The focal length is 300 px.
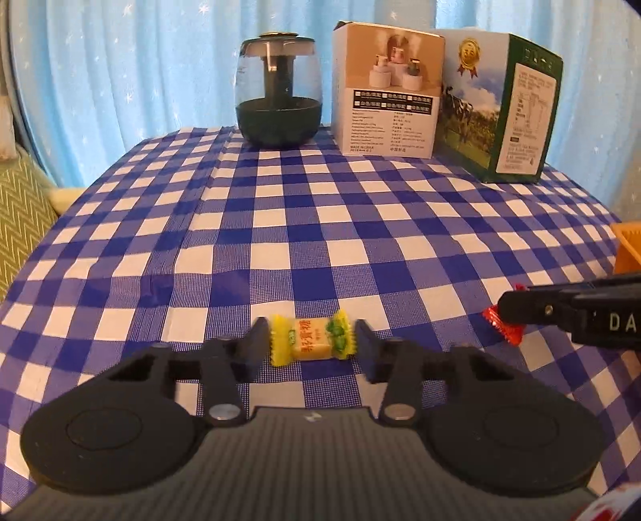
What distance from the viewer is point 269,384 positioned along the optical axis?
146 millimetres

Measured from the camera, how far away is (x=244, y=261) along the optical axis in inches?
8.57

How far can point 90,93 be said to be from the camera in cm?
65.0

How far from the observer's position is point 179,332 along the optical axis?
0.548ft

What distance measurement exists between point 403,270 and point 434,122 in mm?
268

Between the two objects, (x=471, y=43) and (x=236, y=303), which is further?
(x=471, y=43)

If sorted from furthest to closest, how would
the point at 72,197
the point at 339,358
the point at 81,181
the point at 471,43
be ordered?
the point at 81,181 → the point at 72,197 → the point at 471,43 → the point at 339,358

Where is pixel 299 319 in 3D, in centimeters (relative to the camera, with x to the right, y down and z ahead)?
(-0.8, 3.7, 16.8)

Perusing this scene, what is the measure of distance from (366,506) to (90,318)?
0.698ft

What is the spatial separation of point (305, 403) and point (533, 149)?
428 millimetres

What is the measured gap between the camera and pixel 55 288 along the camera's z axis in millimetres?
183

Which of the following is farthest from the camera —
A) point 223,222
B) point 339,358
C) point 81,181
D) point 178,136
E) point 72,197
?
point 81,181

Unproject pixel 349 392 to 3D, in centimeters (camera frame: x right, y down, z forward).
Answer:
(1.9, 7.2, 14.4)

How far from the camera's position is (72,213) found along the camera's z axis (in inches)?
10.83

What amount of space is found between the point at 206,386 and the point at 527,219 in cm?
34.8

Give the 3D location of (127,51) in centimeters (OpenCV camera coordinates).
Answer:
(-49.3, -54.0, 54.9)

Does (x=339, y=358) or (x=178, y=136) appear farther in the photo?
(x=178, y=136)

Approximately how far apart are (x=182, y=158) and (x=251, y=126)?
0.354 ft

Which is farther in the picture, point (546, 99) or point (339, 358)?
point (546, 99)

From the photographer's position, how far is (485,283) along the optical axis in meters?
0.203

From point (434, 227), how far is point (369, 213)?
62 millimetres

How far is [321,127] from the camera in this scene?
0.487 meters

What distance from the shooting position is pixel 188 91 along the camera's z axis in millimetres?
646
